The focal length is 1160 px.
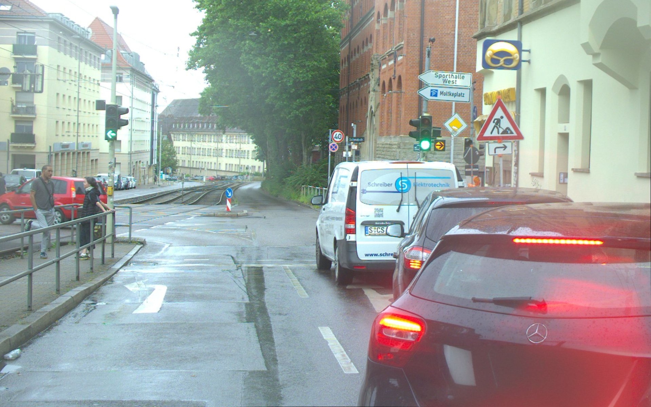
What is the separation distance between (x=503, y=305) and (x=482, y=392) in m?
0.43

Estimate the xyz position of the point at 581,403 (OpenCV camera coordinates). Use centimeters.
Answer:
(95, 74, 426)

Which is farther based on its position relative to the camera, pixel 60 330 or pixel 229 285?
pixel 229 285

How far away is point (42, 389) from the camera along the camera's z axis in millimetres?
8495

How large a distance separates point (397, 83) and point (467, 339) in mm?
55915

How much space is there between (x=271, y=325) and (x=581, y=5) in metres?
13.5

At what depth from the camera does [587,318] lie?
4.34m

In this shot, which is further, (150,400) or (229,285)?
(229,285)

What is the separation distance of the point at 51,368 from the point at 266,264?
1179 cm

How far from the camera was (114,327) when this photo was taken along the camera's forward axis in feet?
40.0

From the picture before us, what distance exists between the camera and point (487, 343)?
443 cm

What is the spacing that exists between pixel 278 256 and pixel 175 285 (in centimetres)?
671

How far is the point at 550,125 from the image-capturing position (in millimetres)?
26298

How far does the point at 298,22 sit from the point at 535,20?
4959 cm

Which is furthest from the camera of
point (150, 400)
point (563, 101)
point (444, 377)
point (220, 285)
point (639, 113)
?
point (563, 101)

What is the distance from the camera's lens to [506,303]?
450 cm

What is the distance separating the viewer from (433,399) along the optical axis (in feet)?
15.1

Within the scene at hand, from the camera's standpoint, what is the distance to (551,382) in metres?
4.37

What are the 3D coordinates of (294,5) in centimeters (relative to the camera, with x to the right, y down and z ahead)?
(-194, -1274, 7689)

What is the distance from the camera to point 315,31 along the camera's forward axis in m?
75.4

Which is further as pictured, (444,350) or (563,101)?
(563,101)

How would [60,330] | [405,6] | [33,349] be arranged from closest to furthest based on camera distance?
[33,349]
[60,330]
[405,6]

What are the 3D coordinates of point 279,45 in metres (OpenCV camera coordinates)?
(-2.89, -10.01, 76.16)
